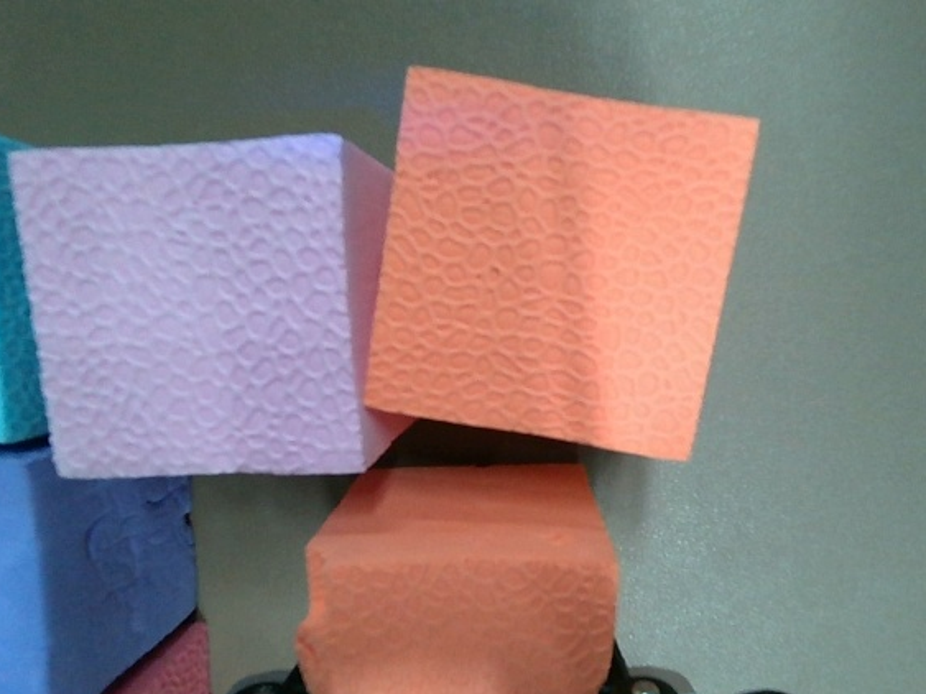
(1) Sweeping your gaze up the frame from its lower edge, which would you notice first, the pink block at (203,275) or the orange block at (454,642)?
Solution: The orange block.
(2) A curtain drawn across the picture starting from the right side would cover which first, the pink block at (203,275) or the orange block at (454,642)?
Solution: The orange block.
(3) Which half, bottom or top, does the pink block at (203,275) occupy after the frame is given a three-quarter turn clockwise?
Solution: Bottom.
